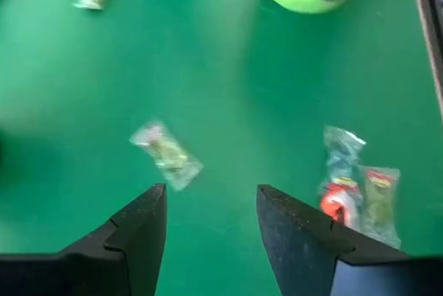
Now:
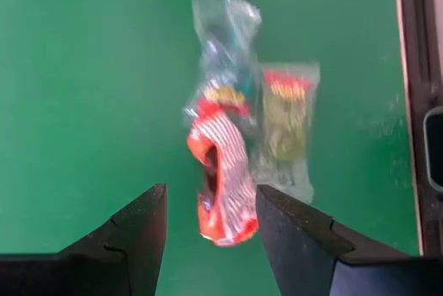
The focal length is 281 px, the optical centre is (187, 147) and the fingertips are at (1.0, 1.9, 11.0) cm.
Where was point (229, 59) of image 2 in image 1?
[346, 162]
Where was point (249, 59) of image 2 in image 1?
[357, 163]
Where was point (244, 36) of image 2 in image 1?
[355, 152]
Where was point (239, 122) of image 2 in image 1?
[353, 196]
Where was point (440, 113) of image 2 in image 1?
out of view
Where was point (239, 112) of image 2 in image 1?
[353, 191]
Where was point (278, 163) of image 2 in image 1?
[376, 222]
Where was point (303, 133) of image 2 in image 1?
[391, 207]
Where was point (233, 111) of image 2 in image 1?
[350, 190]
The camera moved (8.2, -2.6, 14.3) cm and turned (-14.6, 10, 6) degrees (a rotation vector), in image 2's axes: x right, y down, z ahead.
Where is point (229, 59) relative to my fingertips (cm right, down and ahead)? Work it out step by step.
In image 1: (346, 162)
Lens distortion: small
Corrected for the turn = (346, 162) rotated by (14.6, -10, -6) degrees = (286, 78)
Parallax in x = 286 − 229 = 57 px
Pixels from centre = 286 − 187 = 99 px
Depth = (focal length × move right − pixels from centre × move ahead) ÷ parallax = (281 × 8.2 − 99 × 14.3) ÷ 57 = (2304.2 − 1415.7) ÷ 57 = 888.5 ÷ 57 = 15.6 cm
Right of the camera = (x − centre x) × depth ÷ focal length = (229 − 187) × 15.6 ÷ 281 = 2.3 cm
Down from the camera = (y − centre y) × depth ÷ focal length = (59 − 147) × 15.6 ÷ 281 = -4.9 cm
From the fingertips = (right, down, depth) − fingertips = (2.3, -4.9, 15.6) − (1.0, 1.9, 11.0) = (1.3, -6.8, 4.6) cm
Between the fingers? no
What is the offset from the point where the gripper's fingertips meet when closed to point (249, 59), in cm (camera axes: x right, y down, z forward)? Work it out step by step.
In image 1: (357, 163)
Lens distortion: small
Corrected for the turn = (357, 163) rotated by (14.6, -10, -6) degrees = (296, 78)
Parallax in x = 296 − 249 = 47 px
Pixels from centre = 296 − 187 = 109 px
Depth = (focal length × move right − pixels from centre × move ahead) ÷ parallax = (281 × 8.2 − 109 × 14.3) ÷ 47 = (2304.2 − 1558.7) ÷ 47 = 745.5 ÷ 47 = 15.9 cm
Right of the camera = (x − centre x) × depth ÷ focal length = (249 − 187) × 15.9 ÷ 281 = 3.5 cm
Down from the camera = (y − centre y) × depth ÷ focal length = (59 − 147) × 15.9 ÷ 281 = -5.0 cm
From the fingertips = (right, down, depth) − fingertips = (3.5, -5.0, 15.9) − (1.0, 1.9, 11.0) = (2.5, -6.9, 4.9) cm
Between the fingers? no
